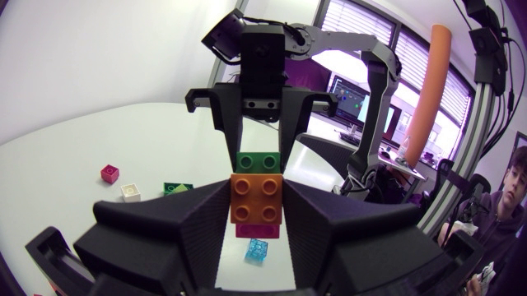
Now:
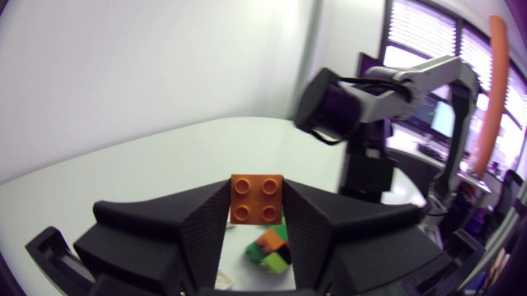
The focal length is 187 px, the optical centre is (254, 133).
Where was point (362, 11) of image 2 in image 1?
[296, 8]
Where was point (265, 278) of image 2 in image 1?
hidden
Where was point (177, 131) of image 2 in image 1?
[94, 118]
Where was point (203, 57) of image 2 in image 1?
[123, 43]
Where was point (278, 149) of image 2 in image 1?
[188, 133]
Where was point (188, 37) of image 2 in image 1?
[111, 22]
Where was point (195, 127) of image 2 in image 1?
[111, 113]
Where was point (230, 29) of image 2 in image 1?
[154, 15]
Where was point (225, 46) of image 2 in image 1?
[146, 32]
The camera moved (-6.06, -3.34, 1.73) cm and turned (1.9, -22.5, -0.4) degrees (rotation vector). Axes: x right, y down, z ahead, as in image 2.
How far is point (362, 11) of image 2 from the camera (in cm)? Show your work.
In image 1: (296, 8)
Lens distortion: too large to triangulate
Depth by eye ≈ 150.9 cm
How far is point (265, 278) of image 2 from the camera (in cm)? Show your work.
In image 1: hidden, so can't triangulate
Depth by eye ≈ 22.8 cm
